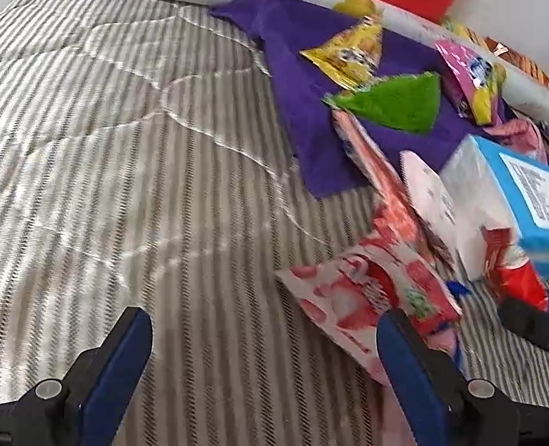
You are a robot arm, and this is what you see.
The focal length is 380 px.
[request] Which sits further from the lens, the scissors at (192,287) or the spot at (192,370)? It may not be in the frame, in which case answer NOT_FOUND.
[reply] NOT_FOUND
[request] How distant is the striped bed cover at (57,170) from the spot at (286,350)? Answer in cm. A rough figure will do. Digits only. It may not be in the frame, in which case answer NOT_FOUND.
[reply] 15
